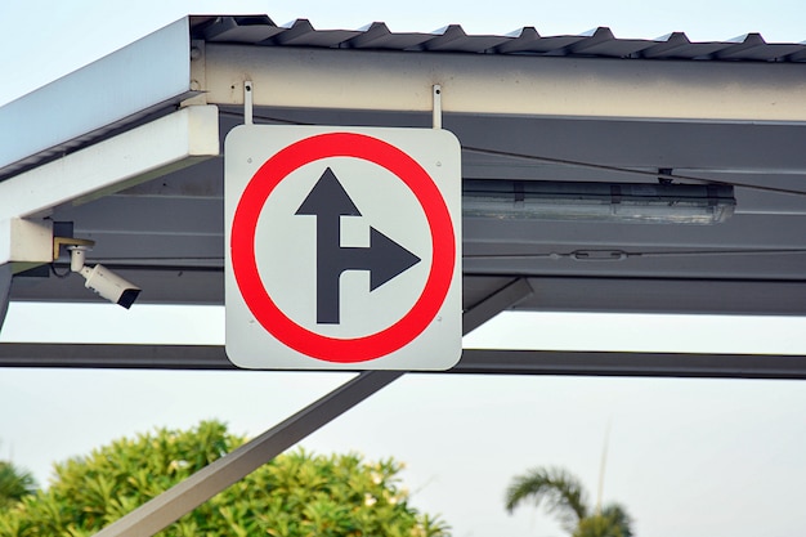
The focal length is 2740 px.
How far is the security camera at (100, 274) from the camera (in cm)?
1037.4
